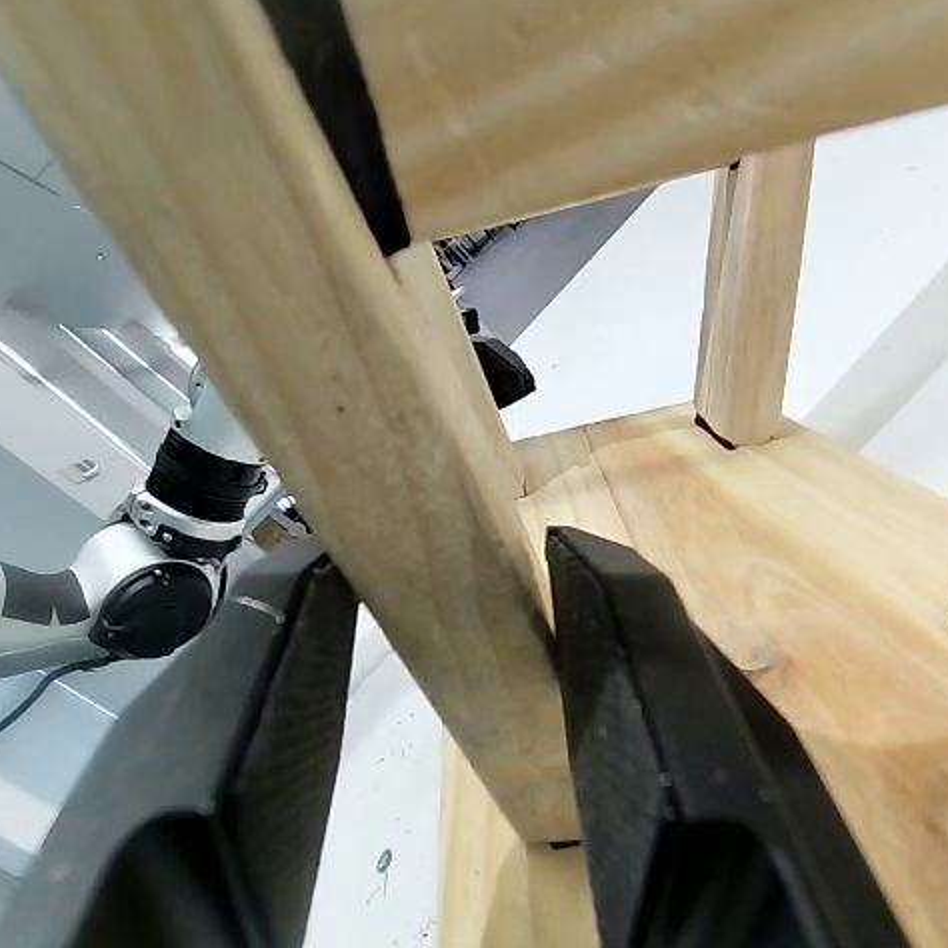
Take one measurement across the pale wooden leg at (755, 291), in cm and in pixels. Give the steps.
Real span ≈ 3.1 cm
Opposite edges: (706, 286), (795, 296)
Apparent span = √((795 - 706)² + (296 - 286)²) = 90 px
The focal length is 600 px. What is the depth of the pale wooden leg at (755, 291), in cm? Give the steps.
Depth = focal length × real span / apparent span = 600 × 3.1 / 90 = 20.7 cm
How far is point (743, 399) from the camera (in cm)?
23.4
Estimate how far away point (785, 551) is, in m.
0.176
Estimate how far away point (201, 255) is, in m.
0.061
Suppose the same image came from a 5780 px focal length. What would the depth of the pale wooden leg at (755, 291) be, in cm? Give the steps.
Depth = focal length × real span / apparent span = 5780 × 3.1 / 90 = 199.1 cm
